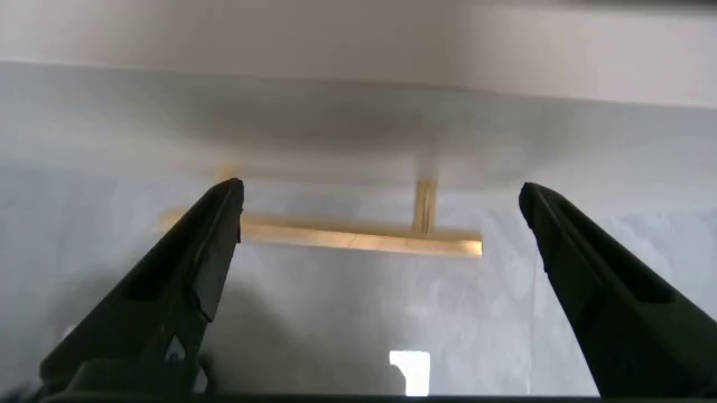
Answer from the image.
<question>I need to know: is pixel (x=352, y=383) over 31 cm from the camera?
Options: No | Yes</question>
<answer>Yes</answer>
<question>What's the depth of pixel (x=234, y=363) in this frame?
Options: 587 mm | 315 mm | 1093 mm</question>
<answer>587 mm</answer>
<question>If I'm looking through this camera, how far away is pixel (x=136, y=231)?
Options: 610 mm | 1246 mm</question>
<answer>610 mm</answer>
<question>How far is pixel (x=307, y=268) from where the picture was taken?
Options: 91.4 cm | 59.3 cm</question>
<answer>59.3 cm</answer>
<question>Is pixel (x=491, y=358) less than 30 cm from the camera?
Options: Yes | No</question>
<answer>No</answer>
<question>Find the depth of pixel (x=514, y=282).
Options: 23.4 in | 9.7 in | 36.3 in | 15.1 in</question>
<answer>23.4 in</answer>
